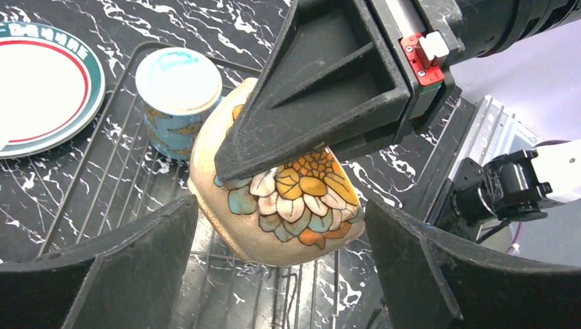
> I need to know which of the blue mug and the green-and-red rimmed plate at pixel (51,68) is closer to the gripper fingertips.
[1] the green-and-red rimmed plate
[2] the blue mug
[2] the blue mug
> How far to the left or right of where the gripper is pointing is the dish rack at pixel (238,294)?
[1] right: 2.1 inches
[2] left: 2.1 inches
[2] left: 2.1 inches
> Along the gripper's forward direction, how far do the fingertips have left to the dish rack?
[1] 0.6 inches
[2] 1.2 inches
[2] 1.2 inches
